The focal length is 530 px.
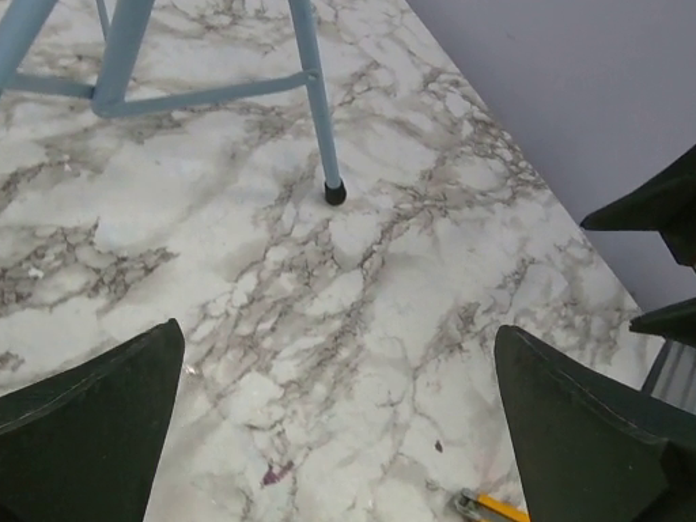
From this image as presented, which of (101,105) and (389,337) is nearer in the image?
(101,105)

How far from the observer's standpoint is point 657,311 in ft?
1.156

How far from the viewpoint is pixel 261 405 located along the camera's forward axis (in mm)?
369

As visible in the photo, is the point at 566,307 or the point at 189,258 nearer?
the point at 189,258

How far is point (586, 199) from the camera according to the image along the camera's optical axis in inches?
30.69

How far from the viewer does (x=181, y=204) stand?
41.6 centimetres

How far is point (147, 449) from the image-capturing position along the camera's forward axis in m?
0.125

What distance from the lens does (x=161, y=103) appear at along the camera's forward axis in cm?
36.7

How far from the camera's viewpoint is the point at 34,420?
84mm

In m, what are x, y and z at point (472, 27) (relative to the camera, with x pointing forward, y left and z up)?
(0.797, -0.187, 0.350)

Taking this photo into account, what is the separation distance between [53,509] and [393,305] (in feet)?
1.329

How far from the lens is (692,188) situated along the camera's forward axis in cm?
38.3

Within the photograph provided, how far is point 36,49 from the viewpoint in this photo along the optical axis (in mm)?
415

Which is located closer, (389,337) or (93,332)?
(93,332)

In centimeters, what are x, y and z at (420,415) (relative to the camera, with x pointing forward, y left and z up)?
(43.8, -6.0, -12.8)

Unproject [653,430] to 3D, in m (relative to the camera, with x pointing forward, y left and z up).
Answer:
(0.075, -0.044, -0.025)

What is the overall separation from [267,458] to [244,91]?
0.811 feet

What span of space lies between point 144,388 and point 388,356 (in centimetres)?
34.0

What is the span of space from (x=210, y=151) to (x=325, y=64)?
221 mm

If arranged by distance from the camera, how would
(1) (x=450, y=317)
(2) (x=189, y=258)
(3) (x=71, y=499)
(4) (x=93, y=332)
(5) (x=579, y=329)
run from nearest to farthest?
(3) (x=71, y=499) → (4) (x=93, y=332) → (2) (x=189, y=258) → (1) (x=450, y=317) → (5) (x=579, y=329)

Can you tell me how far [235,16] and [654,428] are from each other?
58.8 centimetres

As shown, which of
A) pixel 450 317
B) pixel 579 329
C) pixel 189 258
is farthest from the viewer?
pixel 579 329

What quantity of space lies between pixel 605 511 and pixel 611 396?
20 mm
